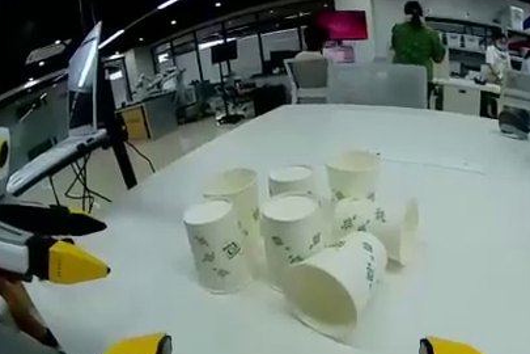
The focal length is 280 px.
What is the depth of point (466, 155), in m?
0.551
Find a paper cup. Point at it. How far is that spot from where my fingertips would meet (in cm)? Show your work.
Where the fingertips would meet: pixel (316, 318), depth ≈ 12.8 cm
Paper cup: pixel (211, 223), depth ≈ 24.9 cm
Ahead = object depth - fingertip depth = 24.9 - 12.8 = 12.1 cm
Right of the fingertips ≈ -8.8 cm
Down from the fingertips ≈ -3.9 cm
Distance = sqrt(ahead^2 + right^2 + down^2) = sqrt(12.1^2 + (-8.8)^2 + (-3.9)^2) = 15.5 cm
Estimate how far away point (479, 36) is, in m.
3.295
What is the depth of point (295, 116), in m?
1.007
